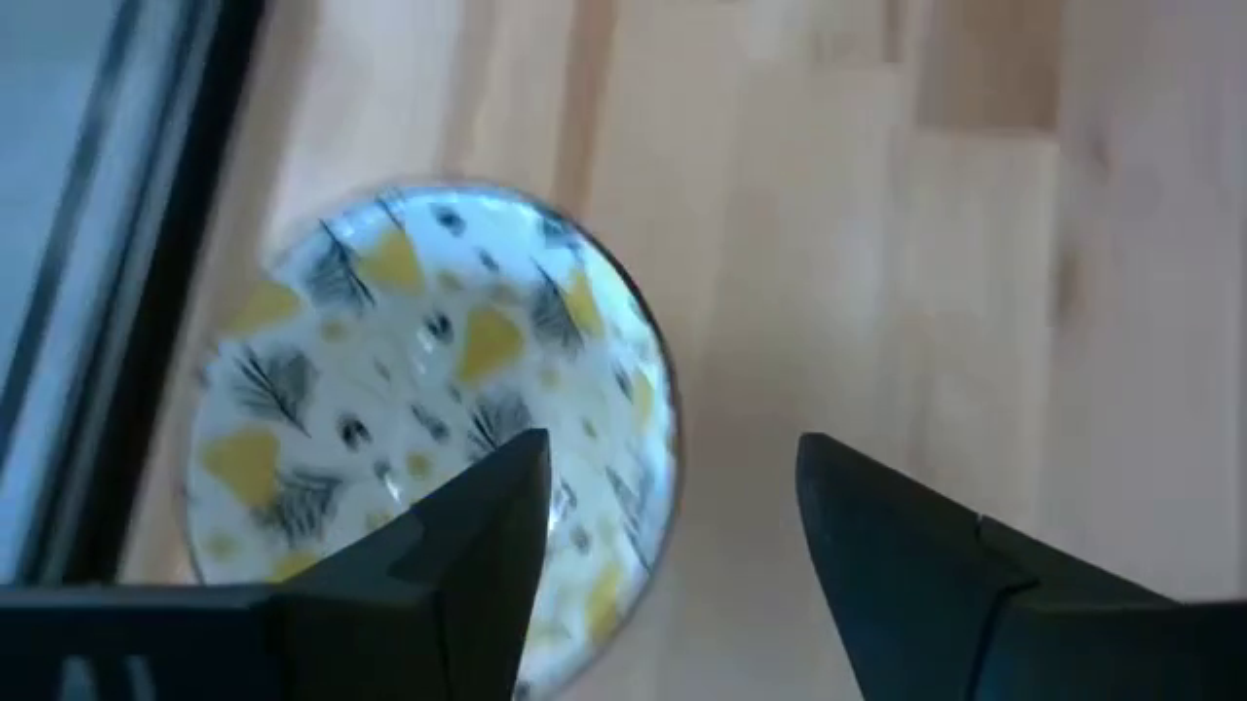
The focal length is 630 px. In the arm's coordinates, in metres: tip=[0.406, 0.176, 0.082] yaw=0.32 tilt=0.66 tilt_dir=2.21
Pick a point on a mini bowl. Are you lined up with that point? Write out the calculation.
Mini bowl: pixel (421, 421)
Where the gripper would land if lowered straight down: (725, 492)
Offset right in the image ~ -0.085 m
Offset up in the image ~ 0.021 m
Image right, in the arm's axes = (cos(yaw), sin(yaw)) = (cos(0.32), sin(0.32)) = (0.949, 0.315)
Image up, in the arm's axes = (-sin(yaw), cos(yaw)) = (-0.315, 0.949)
Move = offset right * image right + offset up * image up = -0.085 * (0.949, 0.315) + 0.021 * (-0.315, 0.949) = (-0.087, -0.007) m
Goal = tip + move = (0.406, 0.176) + (-0.087, -0.007) = (0.319, 0.169) m
Length of the move = sqrt((-0.087)**2 + (-0.007)**2) = 0.087 m
Lined up (within 0.02 m)? 0.087 >= 0.02, so no
